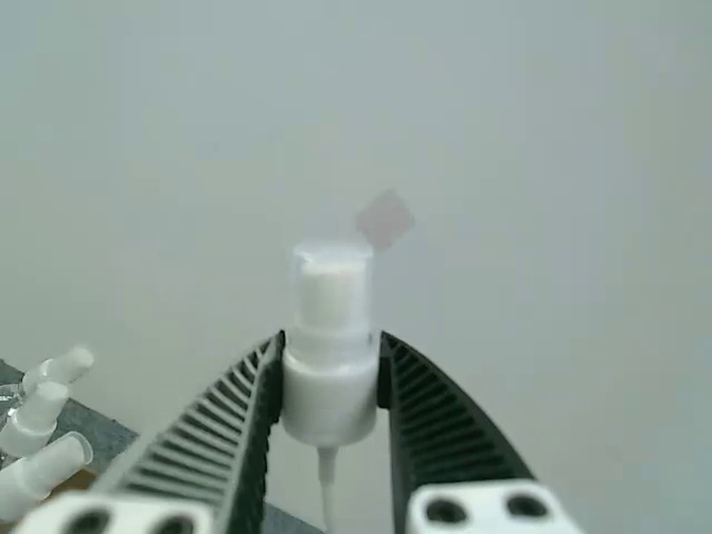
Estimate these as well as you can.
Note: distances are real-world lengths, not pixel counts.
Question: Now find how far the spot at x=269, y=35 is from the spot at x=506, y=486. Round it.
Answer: 20 inches

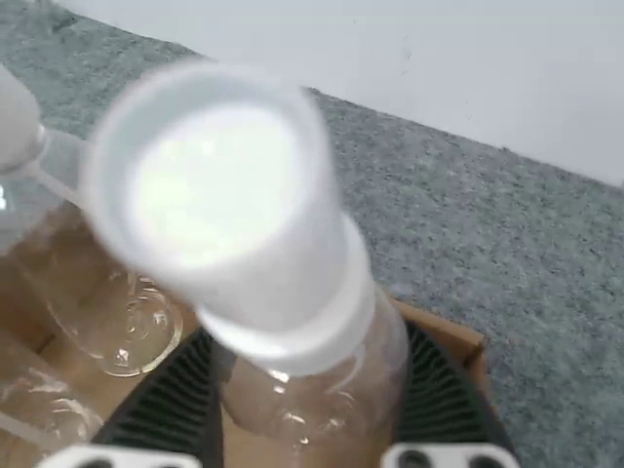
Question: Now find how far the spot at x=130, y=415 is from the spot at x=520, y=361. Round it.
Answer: 8 inches

